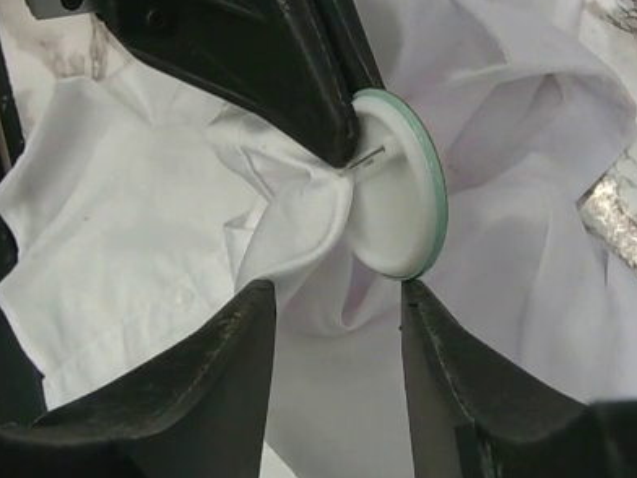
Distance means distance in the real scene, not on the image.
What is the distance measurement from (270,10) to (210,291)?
0.809ft

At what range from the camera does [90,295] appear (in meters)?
0.413

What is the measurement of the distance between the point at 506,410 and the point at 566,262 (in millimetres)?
178

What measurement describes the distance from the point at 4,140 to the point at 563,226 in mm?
423

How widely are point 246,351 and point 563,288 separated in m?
0.162

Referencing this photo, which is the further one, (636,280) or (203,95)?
(203,95)

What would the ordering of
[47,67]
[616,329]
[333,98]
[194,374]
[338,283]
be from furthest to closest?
[47,67], [616,329], [338,283], [333,98], [194,374]

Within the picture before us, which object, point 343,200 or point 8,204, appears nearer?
point 343,200

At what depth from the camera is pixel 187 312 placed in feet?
1.222

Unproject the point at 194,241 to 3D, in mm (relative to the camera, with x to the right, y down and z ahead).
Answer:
(-72, 1, 379)

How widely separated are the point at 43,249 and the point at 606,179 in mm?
350

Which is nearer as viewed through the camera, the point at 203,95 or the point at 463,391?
the point at 463,391

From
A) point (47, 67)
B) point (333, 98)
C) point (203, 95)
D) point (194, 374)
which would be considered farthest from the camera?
point (47, 67)

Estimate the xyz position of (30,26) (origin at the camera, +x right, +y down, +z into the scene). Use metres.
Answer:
(-0.222, -0.164, 0.497)

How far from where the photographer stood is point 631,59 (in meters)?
0.279

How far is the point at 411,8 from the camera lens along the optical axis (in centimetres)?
21.8

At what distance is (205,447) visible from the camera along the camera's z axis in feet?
0.281

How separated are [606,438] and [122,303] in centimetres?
39.0

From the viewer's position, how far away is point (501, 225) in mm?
238

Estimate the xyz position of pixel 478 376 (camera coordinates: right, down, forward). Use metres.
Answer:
(0.022, 0.019, 0.088)

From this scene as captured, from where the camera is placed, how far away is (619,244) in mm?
269

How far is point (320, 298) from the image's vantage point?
0.167 metres

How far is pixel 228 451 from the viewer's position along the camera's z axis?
0.324ft
